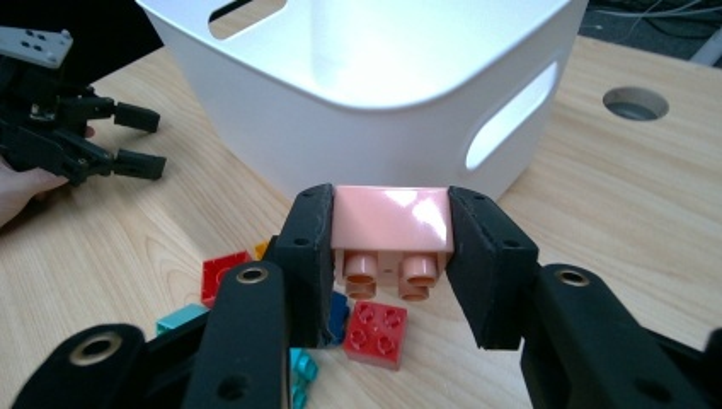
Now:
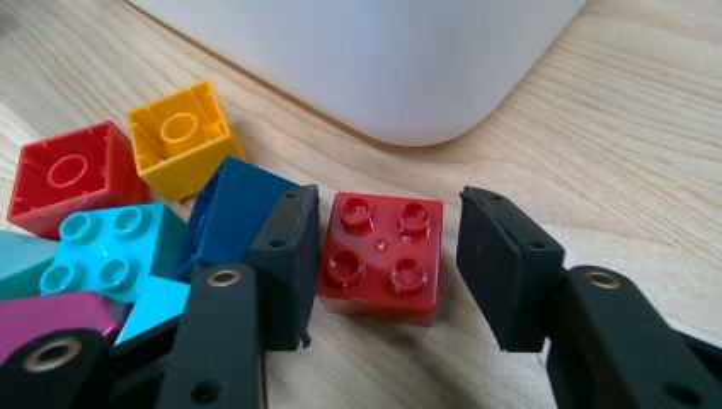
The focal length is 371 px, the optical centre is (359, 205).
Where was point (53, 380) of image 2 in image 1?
on the gripper
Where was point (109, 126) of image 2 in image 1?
[245, 254]
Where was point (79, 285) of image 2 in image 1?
hidden
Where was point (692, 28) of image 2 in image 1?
[568, 207]
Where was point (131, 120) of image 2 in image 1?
[256, 250]
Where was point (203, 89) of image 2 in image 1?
hidden
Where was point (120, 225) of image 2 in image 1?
hidden
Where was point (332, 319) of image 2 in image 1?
[351, 363]
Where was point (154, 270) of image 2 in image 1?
hidden
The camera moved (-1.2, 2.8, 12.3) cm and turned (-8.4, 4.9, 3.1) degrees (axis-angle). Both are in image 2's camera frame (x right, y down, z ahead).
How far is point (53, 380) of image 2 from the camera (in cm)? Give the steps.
In image 1: it moves with the camera, so can't triangulate
Depth ≈ 4.9 cm
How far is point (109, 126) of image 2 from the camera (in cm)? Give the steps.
In image 1: (245, 254)
Lens distortion: small
Corrected for the turn = (245, 254) rotated by (8.4, -4.9, -3.1) degrees = (212, 207)
Disparity in x = 212 - 109 = 103 px
Pixels from centre = 212 - 359 = -147 px
Depth = (focal length * move right - pixels from centre * move ahead) / disparity = (371 * (-1.2) - (-147) * 12.3) / 103 = (-445.2 - (-1808.1)) / 103 = 1362.9 / 103 = 13.2 cm
